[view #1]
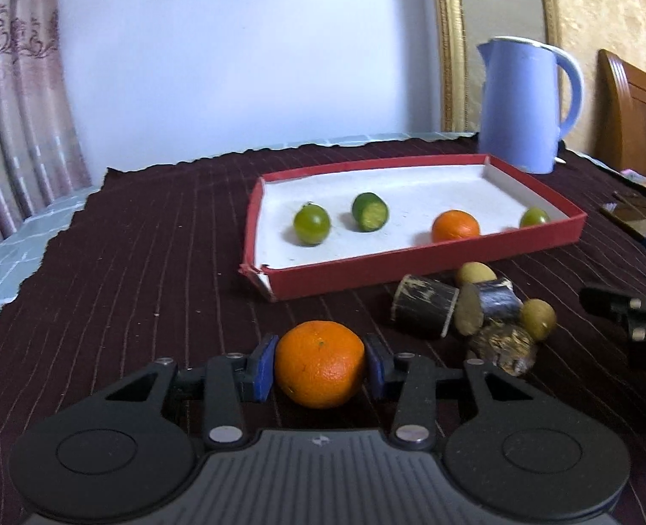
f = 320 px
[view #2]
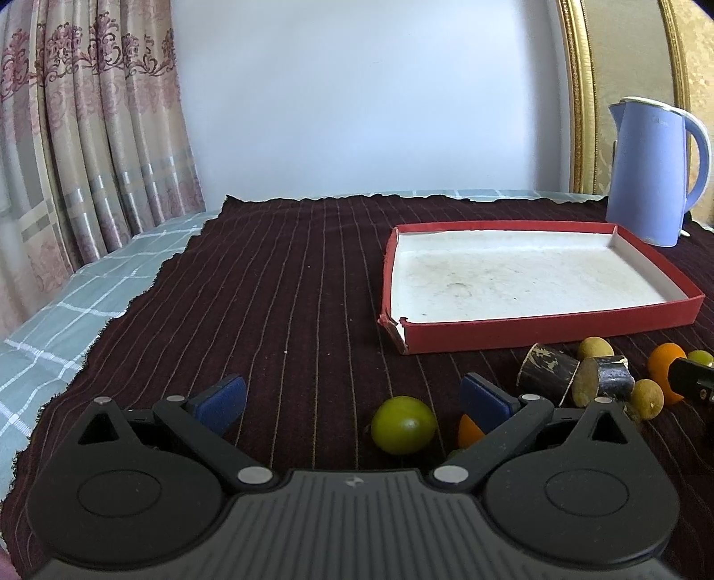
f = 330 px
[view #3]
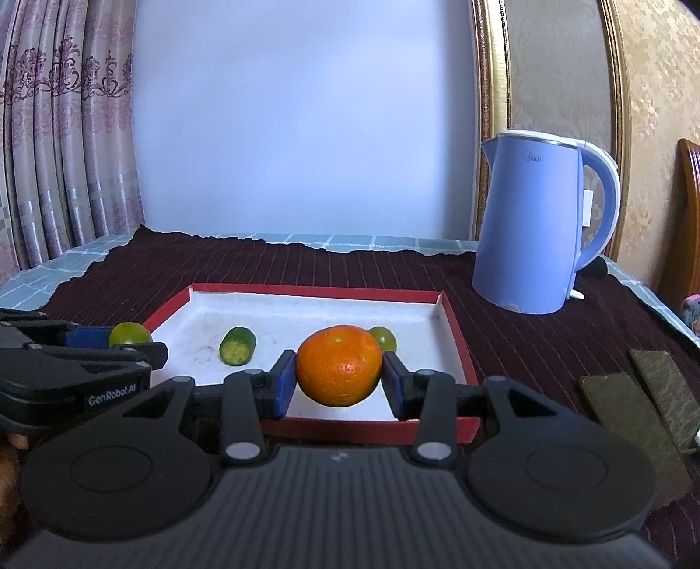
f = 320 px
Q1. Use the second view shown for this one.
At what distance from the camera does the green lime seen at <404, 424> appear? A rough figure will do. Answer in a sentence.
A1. I'd estimate 16 cm.

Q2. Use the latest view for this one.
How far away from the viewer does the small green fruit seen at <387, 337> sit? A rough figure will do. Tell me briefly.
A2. 29 cm from the camera.

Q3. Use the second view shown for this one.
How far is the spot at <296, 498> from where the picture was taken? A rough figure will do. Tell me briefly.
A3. 5 cm.

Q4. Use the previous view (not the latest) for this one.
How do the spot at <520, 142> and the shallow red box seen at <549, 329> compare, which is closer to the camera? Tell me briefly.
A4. The shallow red box seen at <549, 329>.

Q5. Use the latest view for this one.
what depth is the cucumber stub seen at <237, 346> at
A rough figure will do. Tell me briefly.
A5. About 30 cm from the camera.

